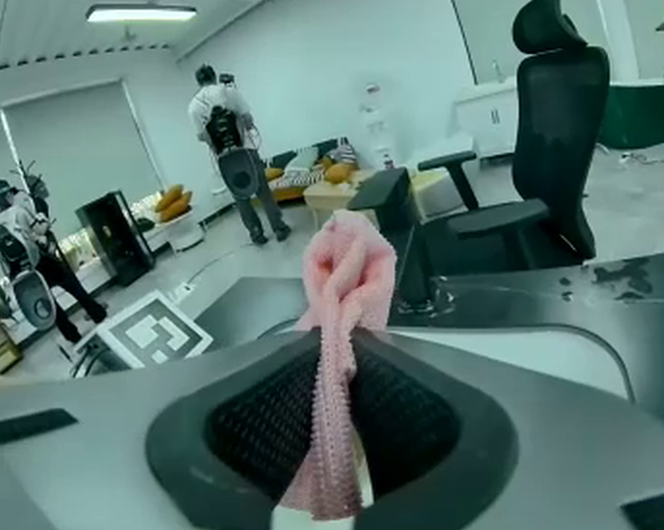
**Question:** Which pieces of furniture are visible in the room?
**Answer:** An office chair, a sofa, tables and a white cabinet.

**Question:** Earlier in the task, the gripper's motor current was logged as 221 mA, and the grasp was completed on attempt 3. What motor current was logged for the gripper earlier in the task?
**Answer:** The logged motor current of the gripper was 221 mA.

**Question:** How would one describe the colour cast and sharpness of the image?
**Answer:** The image has a greenish tint and is somewhat soft, with limited fine detail in the background.

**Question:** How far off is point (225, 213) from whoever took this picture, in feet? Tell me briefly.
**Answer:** Depth: 14.2 ft.

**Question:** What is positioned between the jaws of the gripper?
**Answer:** A pink piece of fabric is held between the jaws of the gripper.

